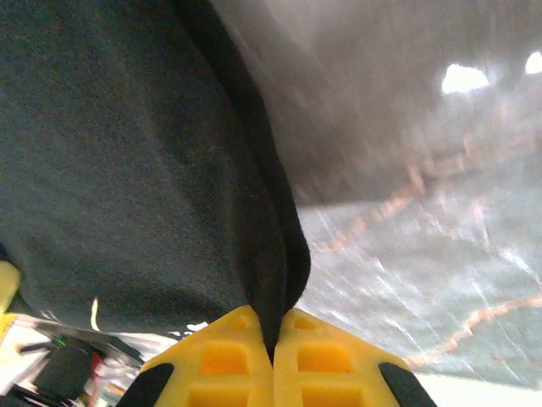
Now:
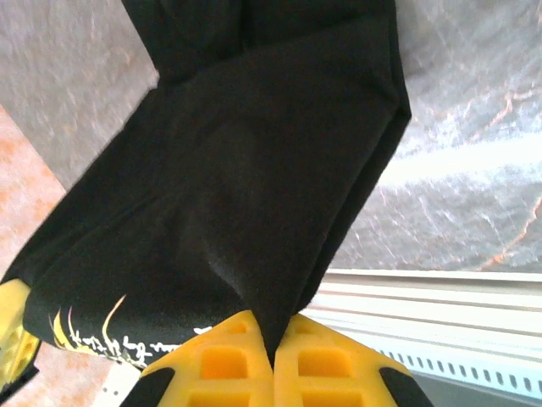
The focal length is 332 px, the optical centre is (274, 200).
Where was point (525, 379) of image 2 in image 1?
out of view
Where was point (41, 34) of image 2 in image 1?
out of view
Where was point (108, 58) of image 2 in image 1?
out of view
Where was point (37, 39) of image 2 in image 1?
out of view
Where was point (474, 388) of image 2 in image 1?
out of view
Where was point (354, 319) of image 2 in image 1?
hidden
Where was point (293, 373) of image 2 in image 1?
on the gripper
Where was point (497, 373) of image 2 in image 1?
out of view
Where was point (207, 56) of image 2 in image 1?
out of view
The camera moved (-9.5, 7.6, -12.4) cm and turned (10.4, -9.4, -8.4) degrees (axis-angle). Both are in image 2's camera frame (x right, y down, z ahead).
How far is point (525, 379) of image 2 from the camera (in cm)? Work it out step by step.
Match in image 1: out of view, so can't triangulate
Depth by eye ≈ 31.0 cm
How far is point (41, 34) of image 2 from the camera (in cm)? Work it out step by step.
Match in image 1: out of view, so can't triangulate
Depth by eye ≈ 40.8 cm
